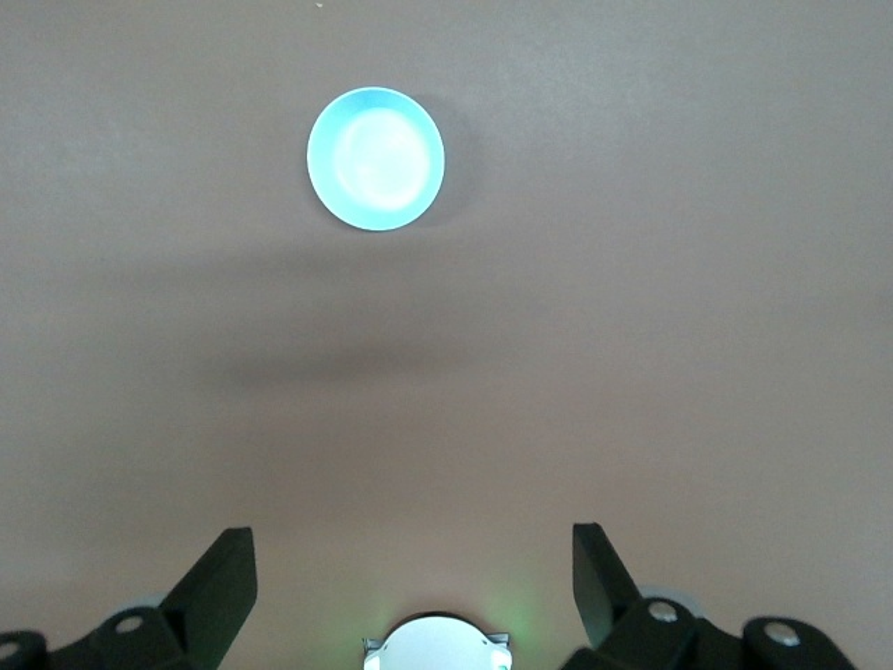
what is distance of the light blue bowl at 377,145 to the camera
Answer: 49 centimetres.
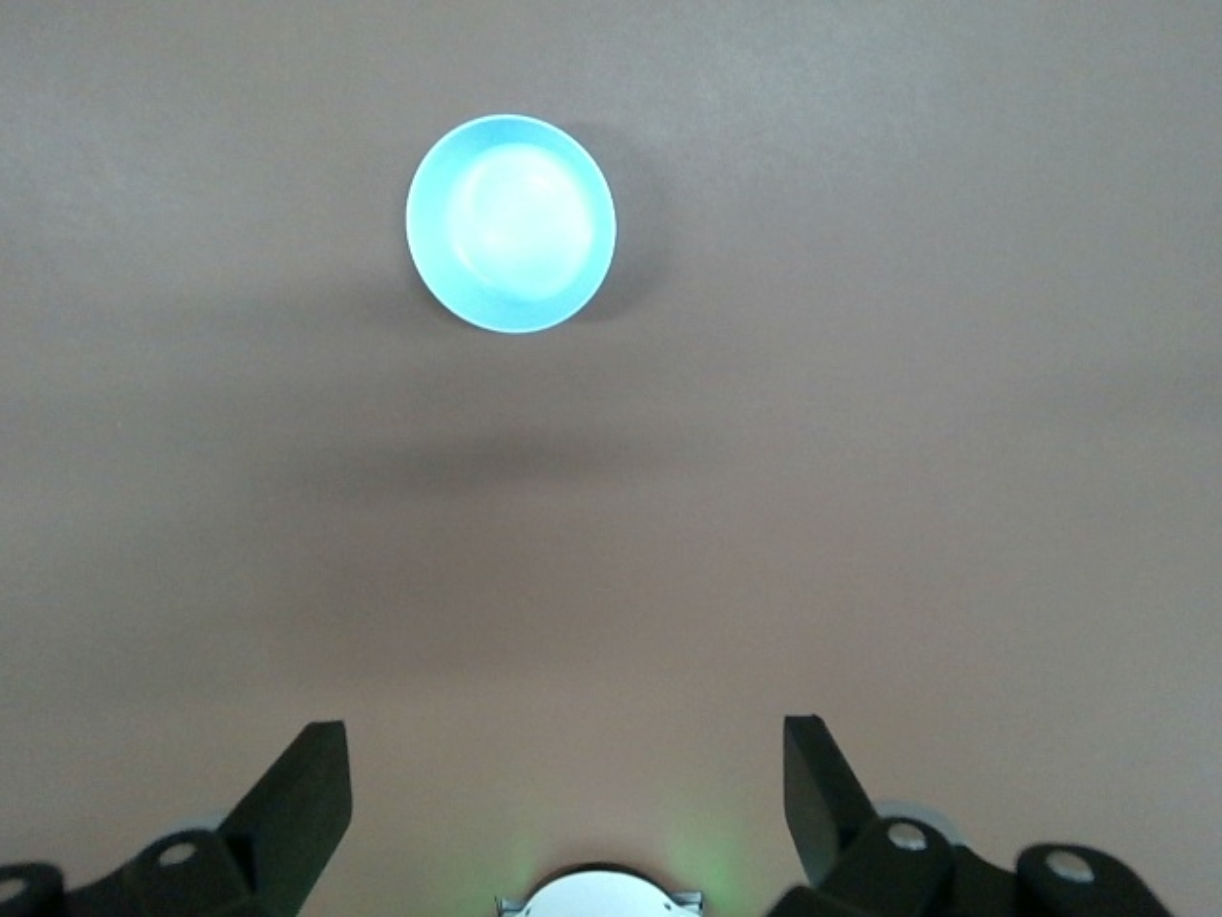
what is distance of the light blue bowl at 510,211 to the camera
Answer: 45 centimetres.
